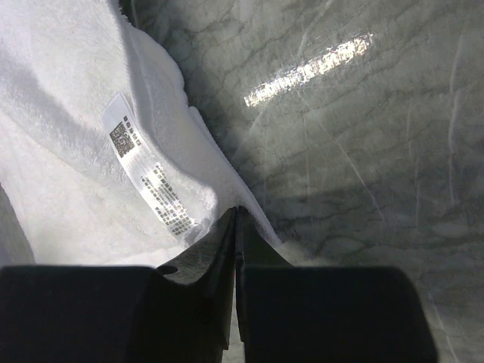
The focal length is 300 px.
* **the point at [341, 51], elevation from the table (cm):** 0.0
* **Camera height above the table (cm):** 10.6
